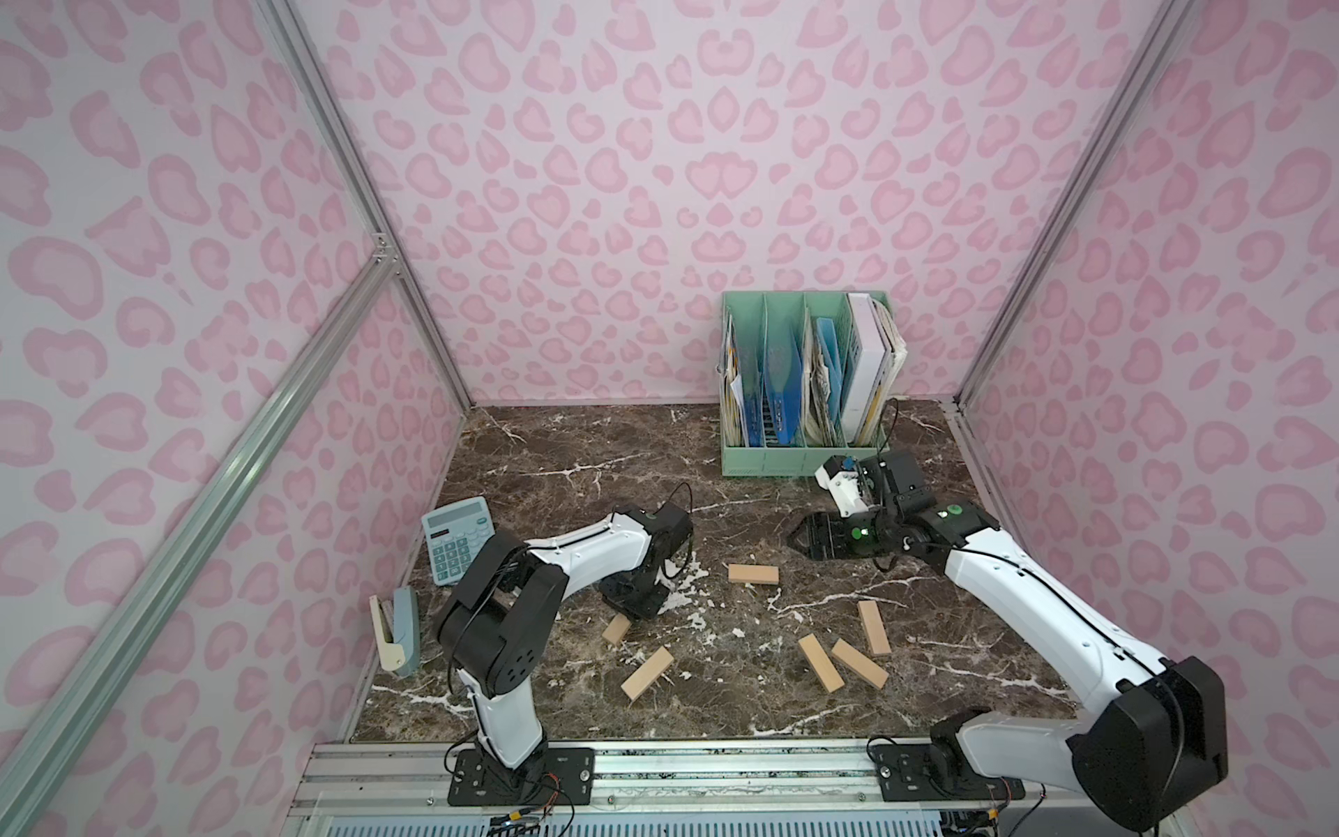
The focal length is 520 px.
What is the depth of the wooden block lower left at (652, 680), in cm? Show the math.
Edges: (632, 701), (672, 660)
Real size ≈ 8.6 cm
Size in the image = √((672 - 632)² + (701 - 660)²) = 57 px
Depth = focal length × real size / size in the image = 520 × 8.6 / 57 = 78.5 cm
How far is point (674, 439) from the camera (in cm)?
116.8
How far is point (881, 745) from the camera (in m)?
0.769
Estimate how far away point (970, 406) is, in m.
1.262
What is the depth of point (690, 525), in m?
0.809
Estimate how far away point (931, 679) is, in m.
0.838
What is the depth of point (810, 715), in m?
0.804
